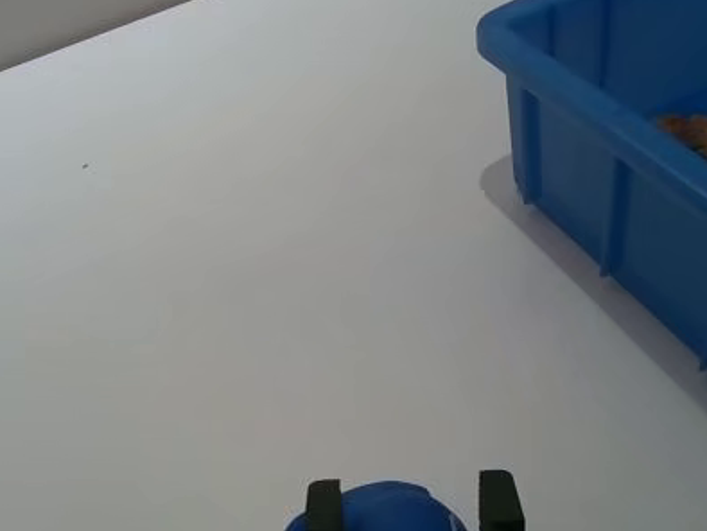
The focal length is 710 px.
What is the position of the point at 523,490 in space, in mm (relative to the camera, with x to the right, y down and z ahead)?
(47, 62, 193)

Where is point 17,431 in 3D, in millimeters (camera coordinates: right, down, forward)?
(-107, 53, 226)

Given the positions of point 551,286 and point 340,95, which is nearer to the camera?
point 551,286

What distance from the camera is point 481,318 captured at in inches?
9.22

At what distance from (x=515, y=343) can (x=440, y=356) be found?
24mm

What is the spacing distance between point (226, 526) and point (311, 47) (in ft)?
0.801

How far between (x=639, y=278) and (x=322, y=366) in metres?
0.104

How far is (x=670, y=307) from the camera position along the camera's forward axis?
0.690 feet

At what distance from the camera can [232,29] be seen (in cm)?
38.2

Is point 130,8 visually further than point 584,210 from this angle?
Yes

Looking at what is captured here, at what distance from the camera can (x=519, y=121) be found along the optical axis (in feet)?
0.758

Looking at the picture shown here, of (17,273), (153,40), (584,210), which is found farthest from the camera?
(153,40)

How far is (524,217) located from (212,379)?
0.125 meters

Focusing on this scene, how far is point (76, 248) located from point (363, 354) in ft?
0.418

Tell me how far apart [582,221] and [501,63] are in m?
0.061

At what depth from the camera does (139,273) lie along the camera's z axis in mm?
266

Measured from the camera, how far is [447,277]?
0.248m

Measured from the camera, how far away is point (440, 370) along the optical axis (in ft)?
0.733

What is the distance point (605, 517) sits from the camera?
0.601ft

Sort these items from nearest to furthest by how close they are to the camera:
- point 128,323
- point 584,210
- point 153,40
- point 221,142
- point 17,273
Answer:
1. point 584,210
2. point 128,323
3. point 17,273
4. point 221,142
5. point 153,40

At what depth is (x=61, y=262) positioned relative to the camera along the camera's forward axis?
276 millimetres

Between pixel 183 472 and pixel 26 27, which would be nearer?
pixel 183 472

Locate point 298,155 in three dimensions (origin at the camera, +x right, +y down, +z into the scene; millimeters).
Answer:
(-23, -47, 301)
